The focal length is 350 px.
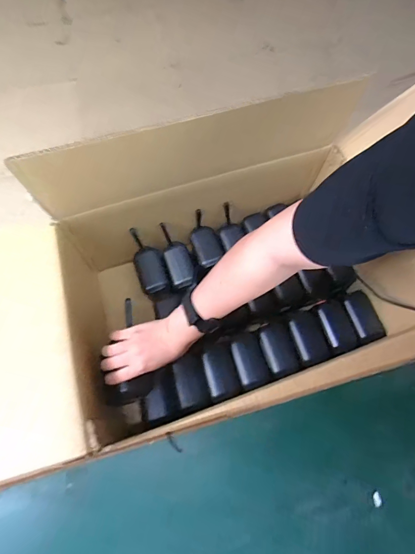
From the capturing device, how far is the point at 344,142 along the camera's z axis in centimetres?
58.3

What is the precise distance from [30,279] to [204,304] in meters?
1.016

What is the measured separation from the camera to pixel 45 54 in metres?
1.536

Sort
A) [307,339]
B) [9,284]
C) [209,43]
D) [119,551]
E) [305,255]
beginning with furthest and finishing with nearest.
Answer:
1. [209,43]
2. [9,284]
3. [307,339]
4. [119,551]
5. [305,255]

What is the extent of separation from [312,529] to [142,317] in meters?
0.479

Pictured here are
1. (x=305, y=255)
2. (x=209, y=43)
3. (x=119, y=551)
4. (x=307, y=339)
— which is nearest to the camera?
(x=305, y=255)

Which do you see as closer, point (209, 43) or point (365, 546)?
point (365, 546)

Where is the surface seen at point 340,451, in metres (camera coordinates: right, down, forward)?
(0.143, 0.178, 0.411)

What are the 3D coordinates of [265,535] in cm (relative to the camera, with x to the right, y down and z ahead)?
(5.6, 24.5, 38.9)

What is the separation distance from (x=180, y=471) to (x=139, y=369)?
0.505 ft

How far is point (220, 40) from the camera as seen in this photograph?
1.893m

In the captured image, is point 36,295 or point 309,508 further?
point 36,295

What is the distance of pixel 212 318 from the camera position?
18.66 inches

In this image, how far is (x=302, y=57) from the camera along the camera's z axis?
1.830m

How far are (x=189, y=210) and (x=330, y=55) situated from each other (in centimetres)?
172.1

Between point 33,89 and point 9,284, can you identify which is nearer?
point 9,284

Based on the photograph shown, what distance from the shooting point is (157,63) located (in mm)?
1833

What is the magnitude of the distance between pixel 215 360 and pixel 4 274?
93.9cm

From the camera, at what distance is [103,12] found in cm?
180.4

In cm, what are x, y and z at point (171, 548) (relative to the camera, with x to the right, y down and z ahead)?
(-3.5, 25.6, 38.8)

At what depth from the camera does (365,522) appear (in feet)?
1.283

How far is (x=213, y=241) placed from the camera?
2.340 feet

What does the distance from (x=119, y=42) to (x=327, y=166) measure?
5.926 feet
